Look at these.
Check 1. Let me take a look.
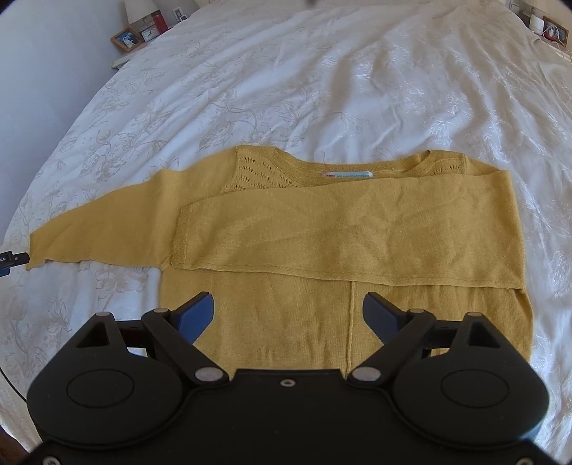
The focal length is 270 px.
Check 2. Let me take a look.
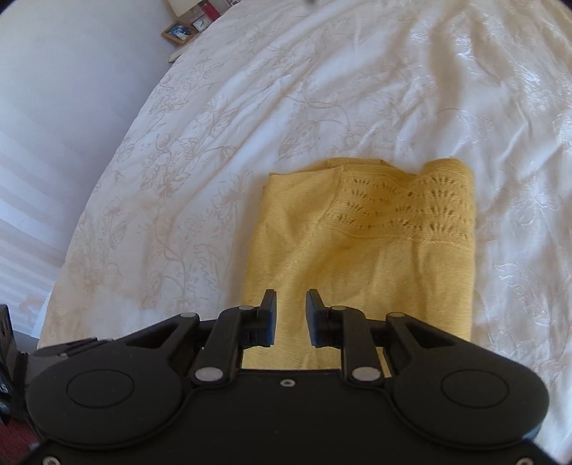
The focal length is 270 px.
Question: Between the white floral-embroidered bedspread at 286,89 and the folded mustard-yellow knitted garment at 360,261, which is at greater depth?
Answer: The white floral-embroidered bedspread is the farther one.

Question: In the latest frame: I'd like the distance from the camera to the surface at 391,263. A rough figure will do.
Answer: Depth: 17 cm.

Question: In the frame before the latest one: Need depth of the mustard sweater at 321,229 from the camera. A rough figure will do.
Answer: Estimated at 27 cm.

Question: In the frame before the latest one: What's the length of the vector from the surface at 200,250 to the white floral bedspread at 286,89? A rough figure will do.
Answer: Around 31 cm, point to point.

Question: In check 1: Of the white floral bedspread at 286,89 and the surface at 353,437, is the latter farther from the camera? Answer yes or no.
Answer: No

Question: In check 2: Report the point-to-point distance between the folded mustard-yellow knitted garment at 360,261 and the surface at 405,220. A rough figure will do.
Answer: My estimate is 4 cm.

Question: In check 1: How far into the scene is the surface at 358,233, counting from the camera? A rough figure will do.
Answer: About 26 cm from the camera.

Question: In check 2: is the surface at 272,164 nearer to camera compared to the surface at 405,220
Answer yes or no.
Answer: No

